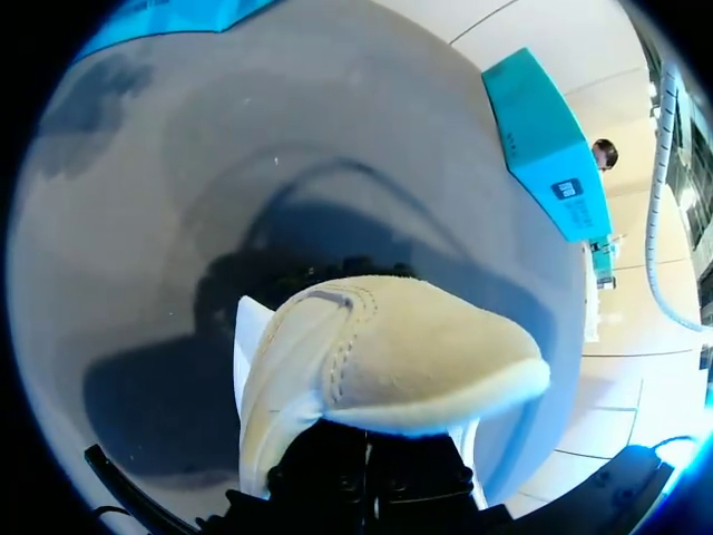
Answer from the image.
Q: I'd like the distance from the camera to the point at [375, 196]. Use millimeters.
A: about 160 millimeters
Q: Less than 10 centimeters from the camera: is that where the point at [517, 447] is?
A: nope
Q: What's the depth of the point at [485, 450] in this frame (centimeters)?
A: about 21.0 centimeters
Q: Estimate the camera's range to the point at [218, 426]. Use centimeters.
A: about 9.3 centimeters
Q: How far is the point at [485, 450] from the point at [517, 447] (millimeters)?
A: about 140 millimeters
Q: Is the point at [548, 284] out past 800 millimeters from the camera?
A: nope
